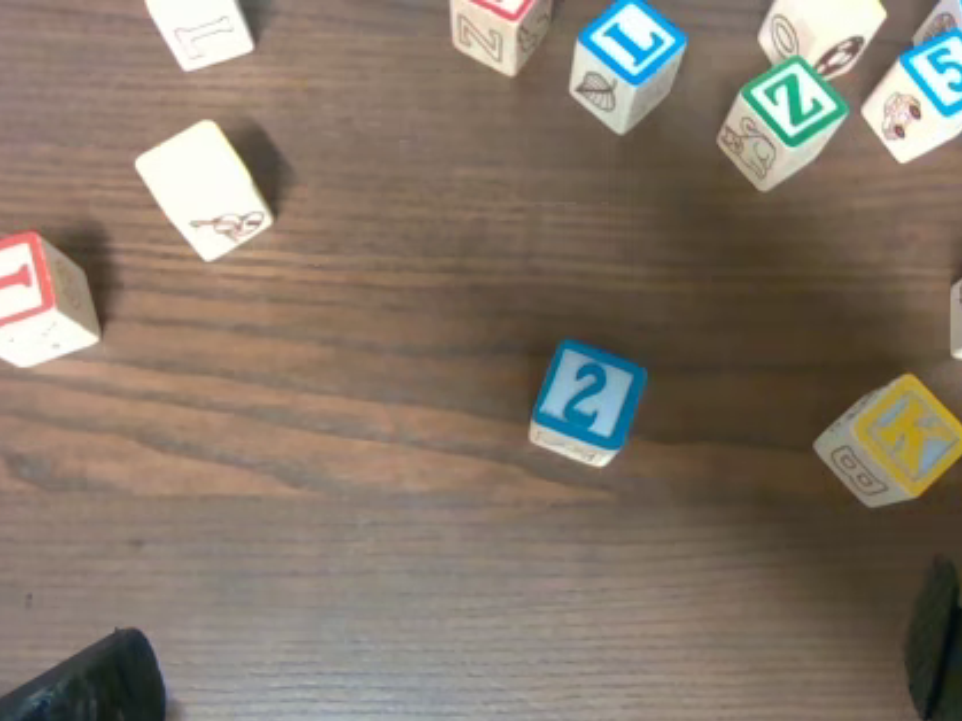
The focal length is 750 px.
Input: For someone facing the camera, would it be right to tell them the snail block at (790, 111) is on their left compared to the pale block at (194, 171)?
Output: yes
Input: From the camera's angle, does the snail block at (790, 111) head right if it's pushed away from the pale block at (194, 171)?
Output: yes
Input: In a coordinate system for this image where y increases upward, would the pale block at (194, 171) get a higher y value than the cube at (898, 439)?
Output: yes
